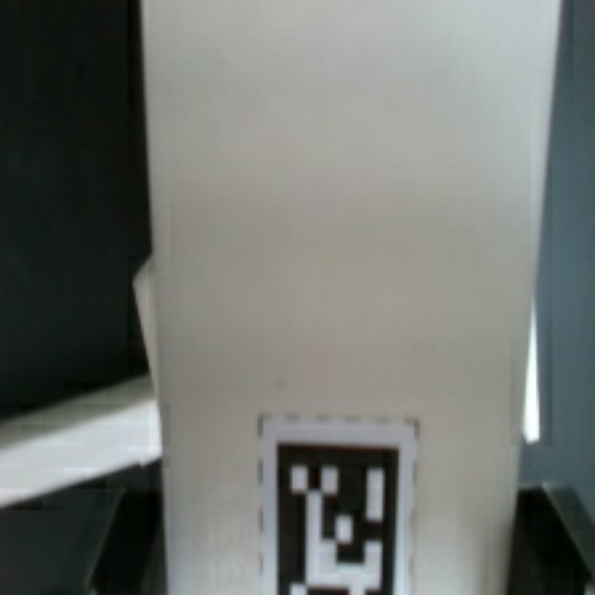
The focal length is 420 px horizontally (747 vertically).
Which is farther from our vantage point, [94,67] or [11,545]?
[11,545]

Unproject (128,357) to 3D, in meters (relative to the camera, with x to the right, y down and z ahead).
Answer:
(-0.112, 0.024, 0.273)

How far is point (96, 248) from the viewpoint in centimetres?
26.2

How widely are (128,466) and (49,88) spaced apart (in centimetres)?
13.9

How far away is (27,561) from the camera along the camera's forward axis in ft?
0.960

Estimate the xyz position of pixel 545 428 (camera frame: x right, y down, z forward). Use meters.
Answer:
(0.166, 0.052, 0.286)

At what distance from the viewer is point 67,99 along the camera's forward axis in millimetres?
248

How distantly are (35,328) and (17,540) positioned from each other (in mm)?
90

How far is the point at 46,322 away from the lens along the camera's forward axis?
10.58 inches

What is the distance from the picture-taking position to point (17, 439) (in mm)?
270

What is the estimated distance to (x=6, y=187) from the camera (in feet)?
0.837

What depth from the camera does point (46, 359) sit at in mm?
273

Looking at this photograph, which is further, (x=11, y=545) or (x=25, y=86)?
(x=11, y=545)

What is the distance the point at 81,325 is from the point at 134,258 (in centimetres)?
4.4

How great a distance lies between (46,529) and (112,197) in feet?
0.464

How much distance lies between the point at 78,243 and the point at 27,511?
0.114m

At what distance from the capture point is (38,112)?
24.9 centimetres

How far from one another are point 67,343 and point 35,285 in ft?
0.091

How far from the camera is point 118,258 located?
0.864 ft

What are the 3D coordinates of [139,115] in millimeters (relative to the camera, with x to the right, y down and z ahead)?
(-96, -59, 250)
